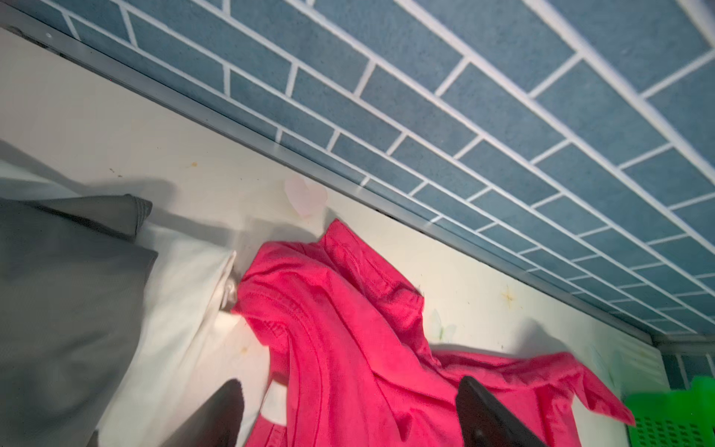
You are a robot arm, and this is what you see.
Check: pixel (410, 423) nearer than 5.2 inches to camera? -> no
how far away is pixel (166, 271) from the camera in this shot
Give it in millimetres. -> 212 millimetres
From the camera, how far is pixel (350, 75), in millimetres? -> 230 millimetres
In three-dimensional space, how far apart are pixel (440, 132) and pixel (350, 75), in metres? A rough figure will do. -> 0.10 metres
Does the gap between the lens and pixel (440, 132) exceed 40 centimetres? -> no
